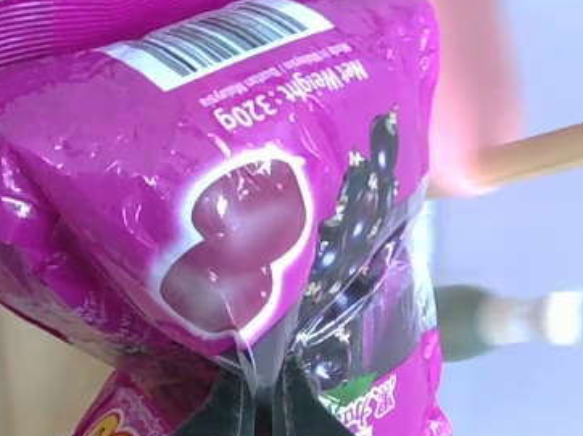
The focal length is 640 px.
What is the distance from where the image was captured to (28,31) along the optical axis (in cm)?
11.3

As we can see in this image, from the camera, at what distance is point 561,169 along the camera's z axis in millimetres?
460

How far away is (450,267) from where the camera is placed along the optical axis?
2.508ft

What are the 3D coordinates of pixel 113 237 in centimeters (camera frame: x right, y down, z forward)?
(-2.8, 0.3, 9.8)

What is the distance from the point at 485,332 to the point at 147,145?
527 mm

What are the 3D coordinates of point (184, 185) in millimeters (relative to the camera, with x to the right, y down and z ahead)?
(-17, -5, 102)

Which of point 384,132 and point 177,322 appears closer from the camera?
point 177,322

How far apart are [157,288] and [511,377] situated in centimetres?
65.2

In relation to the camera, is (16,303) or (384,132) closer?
(16,303)

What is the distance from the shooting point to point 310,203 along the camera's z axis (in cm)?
11.8

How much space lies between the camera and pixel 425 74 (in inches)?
6.00

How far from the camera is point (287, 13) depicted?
5.34 inches

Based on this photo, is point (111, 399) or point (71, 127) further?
point (111, 399)

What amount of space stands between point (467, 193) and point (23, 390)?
36.9cm

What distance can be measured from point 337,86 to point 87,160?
0.175 feet

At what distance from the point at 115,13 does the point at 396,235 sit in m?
0.082

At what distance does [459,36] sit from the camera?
54.9 cm

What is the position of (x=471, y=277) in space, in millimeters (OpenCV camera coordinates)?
(209, 70, 742)

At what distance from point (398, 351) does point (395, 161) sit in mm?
59

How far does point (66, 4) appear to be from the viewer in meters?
0.117

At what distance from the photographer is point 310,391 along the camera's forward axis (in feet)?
0.366
